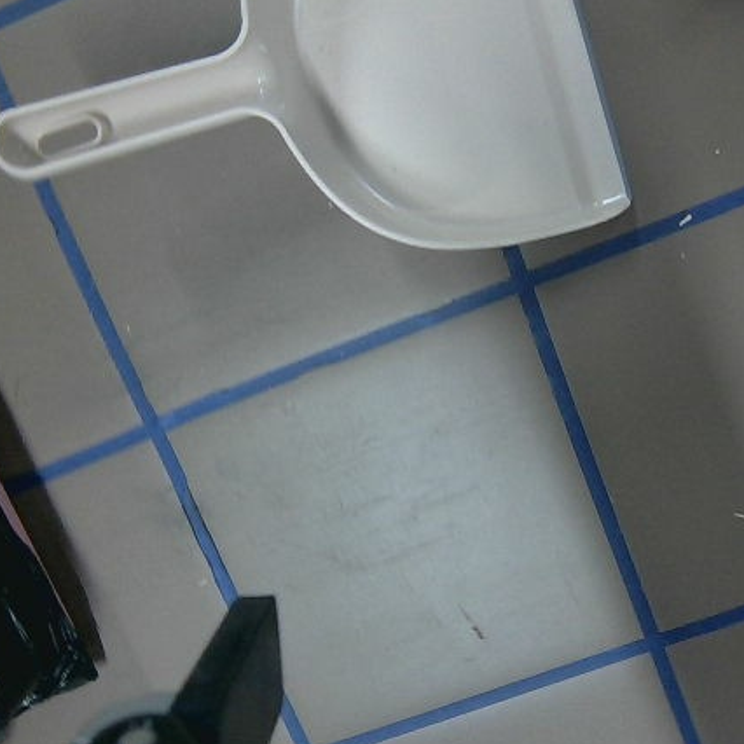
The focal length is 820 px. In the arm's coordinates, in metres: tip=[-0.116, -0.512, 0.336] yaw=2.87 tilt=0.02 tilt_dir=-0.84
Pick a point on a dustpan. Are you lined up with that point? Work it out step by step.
Dustpan: at (439, 109)
Where the gripper would land: (510, 361)
Error right in the image: about -0.038 m
Error up in the image: about 0.142 m
Image right, in the arm's axes = (cos(yaw), sin(yaw)) = (cos(2.87), sin(2.87)) = (-0.963, 0.268)
Image up, in the arm's axes = (-sin(yaw), cos(yaw)) = (-0.268, -0.963)
Move = error right * image right + error up * image up = -0.038 * (-0.963, 0.268) + 0.142 * (-0.268, -0.963) = (-0.001, -0.147) m
Goal = tip + move = (-0.116, -0.512) + (-0.001, -0.147) = (-0.117, -0.659) m
Length of the move = sqrt((-0.001)^2 + (-0.147)^2) = 0.147 m
Lined up (within 0.02 m)? 0.147 >= 0.02, so no
